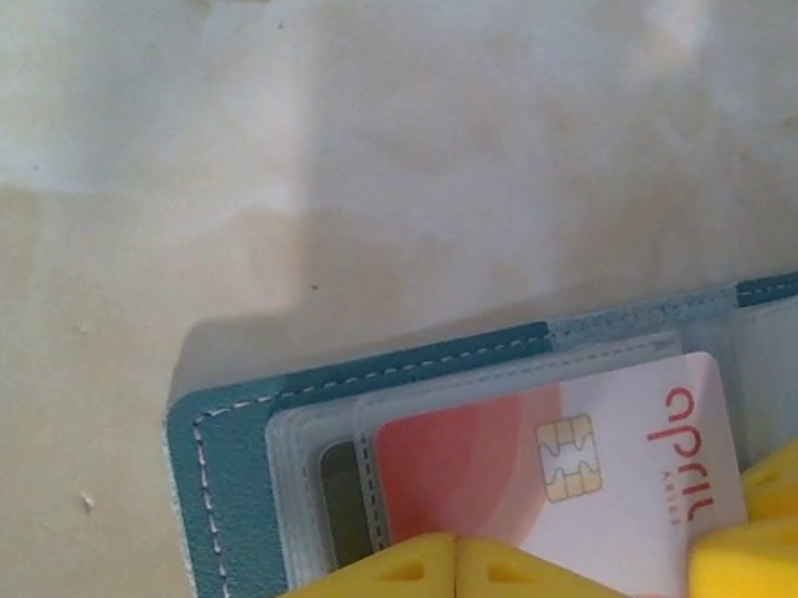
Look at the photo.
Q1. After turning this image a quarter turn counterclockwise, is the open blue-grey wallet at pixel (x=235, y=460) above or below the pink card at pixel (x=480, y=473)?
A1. Below.

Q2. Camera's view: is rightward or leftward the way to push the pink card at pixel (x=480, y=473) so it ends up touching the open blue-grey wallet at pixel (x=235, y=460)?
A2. Leftward.

